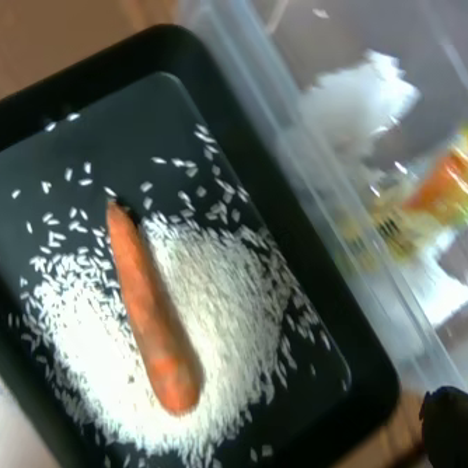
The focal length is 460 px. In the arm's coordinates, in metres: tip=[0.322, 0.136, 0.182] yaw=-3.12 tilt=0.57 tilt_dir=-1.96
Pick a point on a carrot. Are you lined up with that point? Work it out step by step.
Carrot: at (161, 338)
Going straight down, the gripper lands at: (123, 325)
Error right in the image ~ 0.020 m
Error up in the image ~ -0.005 m
Image right, in the arm's axes = (cos(yaw), sin(yaw)) = (cos(-3.12), sin(-3.12)) = (-1.000, -0.022)
Image up, in the arm's axes = (-sin(yaw), cos(yaw)) = (0.022, -1.000)
Move = error right * image right + error up * image up = 0.020 * (-1.000, -0.022) + (-0.005) * (0.022, -1.000) = (-0.020, 0.005) m
Target = tip + move = (0.322, 0.136) + (-0.020, 0.005) = (0.302, 0.141) m
Length of the move = sqrt((-0.020)**2 + 0.005**2) = 0.021 m
Lined up (within 0.02 m)? 0.021 >= 0.02, so no
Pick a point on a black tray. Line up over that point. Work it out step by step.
Black tray: at (154, 70)
Going straight down, the gripper lands at: (123, 325)
Error right in the image ~ 0.015 m
Error up in the image ~ 0.162 m
Image right, in the arm's axes = (cos(yaw), sin(yaw)) = (cos(-3.12), sin(-3.12)) = (-1.000, -0.022)
Image up, in the arm's axes = (-sin(yaw), cos(yaw)) = (0.022, -1.000)
Move = error right * image right + error up * image up = 0.015 * (-1.000, -0.022) + 0.162 * (0.022, -1.000) = (-0.011, -0.162) m
Target = tip + move = (0.322, 0.136) + (-0.011, -0.162) = (0.311, -0.026) m
Length of the move = sqrt((-0.011)**2 + (-0.162)**2) = 0.162 m
Lined up to begin with (within 0.02 m)? 0.162 >= 0.02, so no
